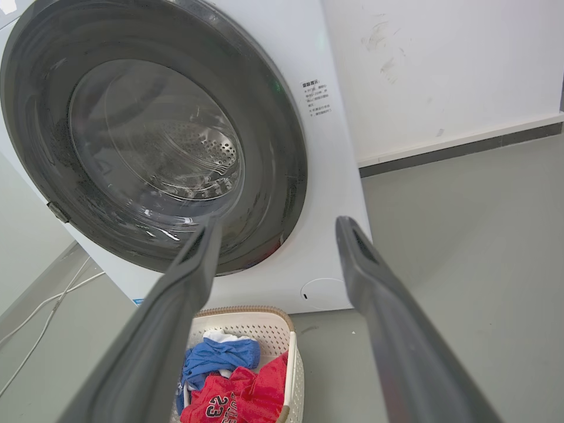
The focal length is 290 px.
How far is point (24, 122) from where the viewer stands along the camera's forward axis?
42.6 centimetres

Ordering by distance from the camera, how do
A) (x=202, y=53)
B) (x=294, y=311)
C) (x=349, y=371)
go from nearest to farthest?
(x=202, y=53)
(x=349, y=371)
(x=294, y=311)

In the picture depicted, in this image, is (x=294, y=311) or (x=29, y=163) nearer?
(x=29, y=163)

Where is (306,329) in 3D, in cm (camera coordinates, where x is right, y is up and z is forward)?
(5.6, -27.5, 67.9)

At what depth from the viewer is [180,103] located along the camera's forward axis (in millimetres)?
432

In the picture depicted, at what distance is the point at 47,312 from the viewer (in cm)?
107.7

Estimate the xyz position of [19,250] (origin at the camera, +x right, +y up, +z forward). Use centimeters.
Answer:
(-104.6, -15.6, 109.3)

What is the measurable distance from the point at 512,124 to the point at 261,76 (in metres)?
0.986

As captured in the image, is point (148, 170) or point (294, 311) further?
point (294, 311)

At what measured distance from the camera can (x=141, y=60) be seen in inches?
14.68

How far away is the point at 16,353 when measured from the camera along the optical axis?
3.081ft

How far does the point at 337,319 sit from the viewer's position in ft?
2.221

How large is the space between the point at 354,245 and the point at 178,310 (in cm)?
5.6

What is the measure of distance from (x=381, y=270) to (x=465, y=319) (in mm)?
638

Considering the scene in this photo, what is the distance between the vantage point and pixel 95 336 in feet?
2.916

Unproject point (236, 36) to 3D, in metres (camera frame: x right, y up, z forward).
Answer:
(-0.051, 0.193, 0.314)

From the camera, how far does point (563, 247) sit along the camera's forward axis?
638 millimetres

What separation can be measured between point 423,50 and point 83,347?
1.362 meters

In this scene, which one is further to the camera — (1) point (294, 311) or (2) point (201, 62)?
(1) point (294, 311)

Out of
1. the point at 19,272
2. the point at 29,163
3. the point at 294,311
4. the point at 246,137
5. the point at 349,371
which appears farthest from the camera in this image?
the point at 19,272

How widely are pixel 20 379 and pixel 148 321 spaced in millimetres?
1198

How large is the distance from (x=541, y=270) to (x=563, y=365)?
8.26 inches

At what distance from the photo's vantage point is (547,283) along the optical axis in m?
0.589
